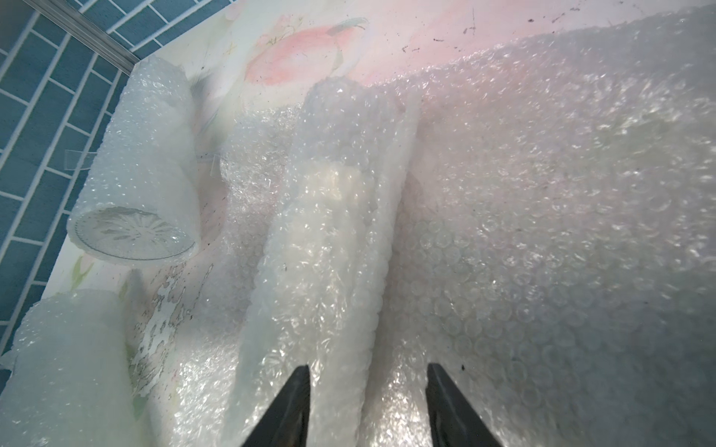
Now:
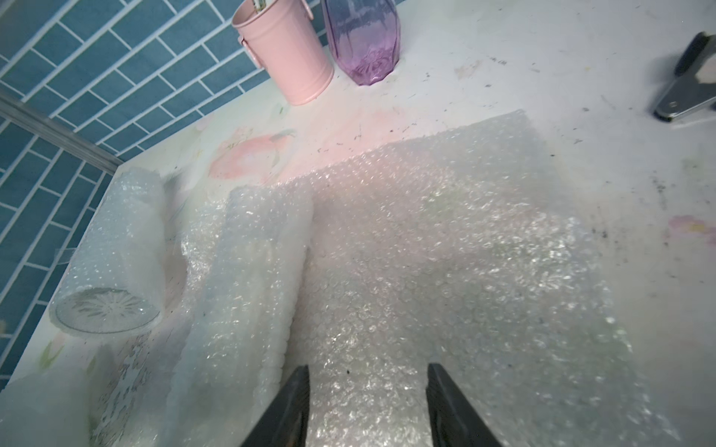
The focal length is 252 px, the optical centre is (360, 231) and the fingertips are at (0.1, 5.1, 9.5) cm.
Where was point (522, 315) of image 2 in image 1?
out of view
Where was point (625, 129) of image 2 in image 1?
out of view
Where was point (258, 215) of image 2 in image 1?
[344, 131]
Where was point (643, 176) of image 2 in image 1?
out of view
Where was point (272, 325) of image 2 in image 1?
[363, 293]
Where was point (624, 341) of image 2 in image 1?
out of view
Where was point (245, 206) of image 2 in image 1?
[325, 116]
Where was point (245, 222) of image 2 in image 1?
[327, 140]
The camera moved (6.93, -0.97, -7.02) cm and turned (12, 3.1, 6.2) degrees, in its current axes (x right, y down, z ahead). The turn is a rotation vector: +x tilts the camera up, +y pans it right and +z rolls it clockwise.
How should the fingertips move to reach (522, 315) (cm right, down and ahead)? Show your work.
In image 1: out of view, so can't triangulate
Depth by eye ≈ 16.8 cm
Right of the camera ≈ 10.8 cm
Down from the camera ≈ 5.2 cm
From the fingertips = (right, down, depth) - fingertips = (10.8, 5.2, 16.8) - (0.1, 5.1, 9.5) = (10.7, 0.1, 7.3) cm
If I closed now, would that point be between the fingertips? no
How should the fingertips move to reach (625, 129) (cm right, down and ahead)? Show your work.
In image 1: out of view, so can't triangulate
Depth by eye ≈ 19.2 cm
Right of the camera ≈ 20.2 cm
Down from the camera ≈ -7.3 cm
From the fingertips = (right, down, depth) - fingertips = (20.2, -7.3, 19.2) - (0.1, 5.1, 9.5) = (20.1, -12.4, 9.7) cm
If I closed now, would that point be between the fingertips? no
